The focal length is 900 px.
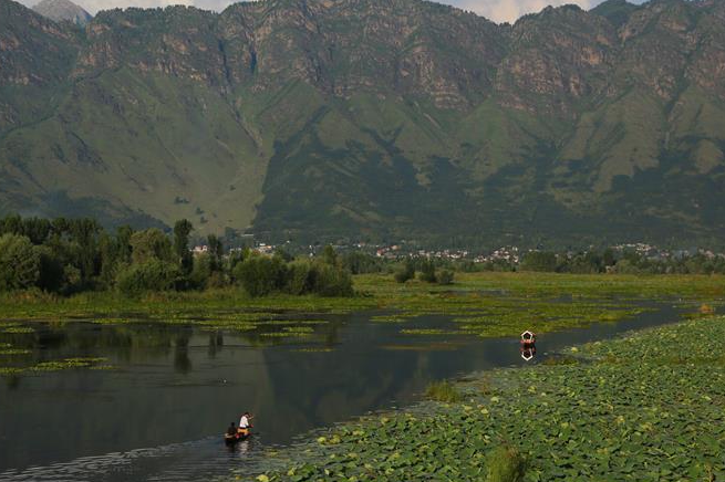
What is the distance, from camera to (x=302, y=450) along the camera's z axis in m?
36.8

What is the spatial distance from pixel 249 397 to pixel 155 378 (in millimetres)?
10027

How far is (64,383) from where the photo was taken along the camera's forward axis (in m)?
56.4

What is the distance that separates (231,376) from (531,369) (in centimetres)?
2027

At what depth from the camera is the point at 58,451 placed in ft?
121

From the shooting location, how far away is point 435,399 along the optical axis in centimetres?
4887

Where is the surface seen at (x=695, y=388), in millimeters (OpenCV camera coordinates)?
(18009, 8009, 48900)

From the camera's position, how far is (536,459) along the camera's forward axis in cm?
3165

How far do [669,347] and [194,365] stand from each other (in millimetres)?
36902

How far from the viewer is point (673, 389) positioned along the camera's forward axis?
4865 cm

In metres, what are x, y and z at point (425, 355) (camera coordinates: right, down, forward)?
(5.11, 9.32, 72.96)

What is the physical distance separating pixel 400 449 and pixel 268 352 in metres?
41.8

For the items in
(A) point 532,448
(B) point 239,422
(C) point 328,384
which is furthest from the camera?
(C) point 328,384

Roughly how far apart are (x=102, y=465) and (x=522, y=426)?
17187 mm

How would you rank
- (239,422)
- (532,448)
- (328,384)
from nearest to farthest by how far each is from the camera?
(532,448) → (239,422) → (328,384)

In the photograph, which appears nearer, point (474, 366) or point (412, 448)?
point (412, 448)

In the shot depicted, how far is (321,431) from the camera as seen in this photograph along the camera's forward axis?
135ft

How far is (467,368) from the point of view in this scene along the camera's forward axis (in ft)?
210

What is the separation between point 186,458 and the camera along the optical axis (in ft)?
119

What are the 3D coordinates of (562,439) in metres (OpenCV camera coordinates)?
(7.77, 7.72, 34.93)

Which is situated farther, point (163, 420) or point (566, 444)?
point (163, 420)

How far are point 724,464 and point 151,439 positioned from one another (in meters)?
23.5
